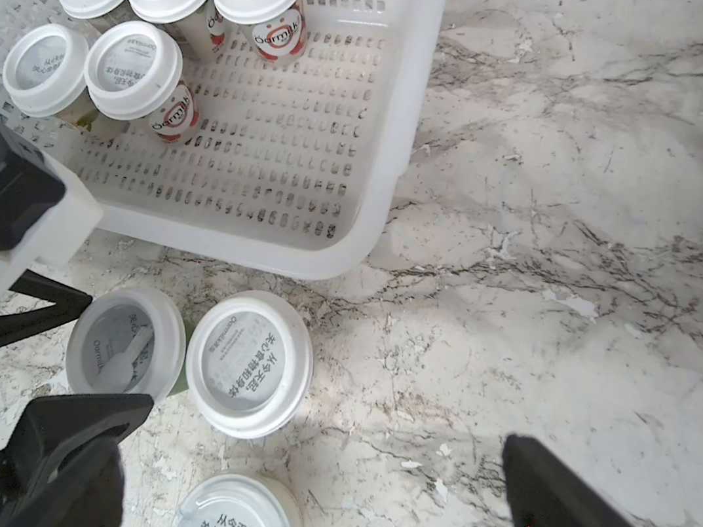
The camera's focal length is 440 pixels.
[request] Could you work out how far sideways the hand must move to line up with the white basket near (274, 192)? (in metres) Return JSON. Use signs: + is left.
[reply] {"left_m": 0.024}
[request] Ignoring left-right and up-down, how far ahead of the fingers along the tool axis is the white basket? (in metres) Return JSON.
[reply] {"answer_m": 0.259}
